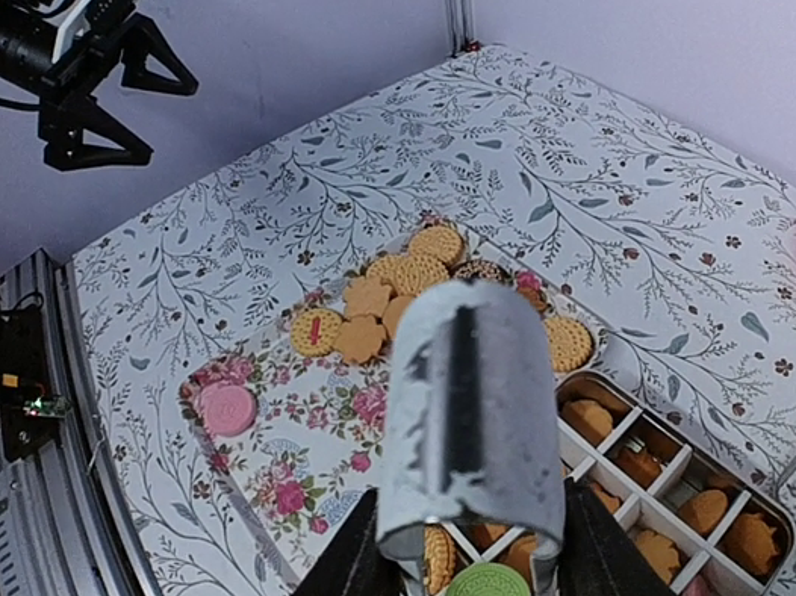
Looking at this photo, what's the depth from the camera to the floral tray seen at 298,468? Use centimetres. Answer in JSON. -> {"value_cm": 32.8}
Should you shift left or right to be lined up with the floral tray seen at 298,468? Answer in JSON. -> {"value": "left"}
